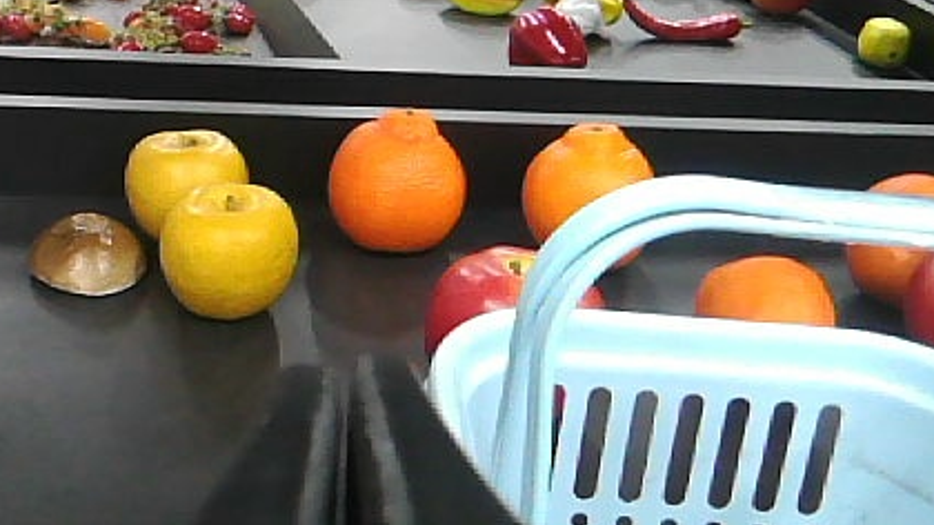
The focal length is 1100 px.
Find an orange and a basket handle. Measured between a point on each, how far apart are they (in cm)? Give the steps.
Orange: at (399, 174), depth ≈ 72.5 cm
Basket handle: at (654, 207), depth ≈ 24.5 cm
Gap in the image plane ≈ 3.3 cm
Depth gap = 72.5 − 24.5 = 48.0 cm
Straight-line distance = √(gap in the image plane² + depth gap²) = √(3.3² + 48.0²) = 48.1 cm
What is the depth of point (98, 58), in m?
0.883
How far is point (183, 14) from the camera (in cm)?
115.6
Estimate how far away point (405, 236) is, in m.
0.736
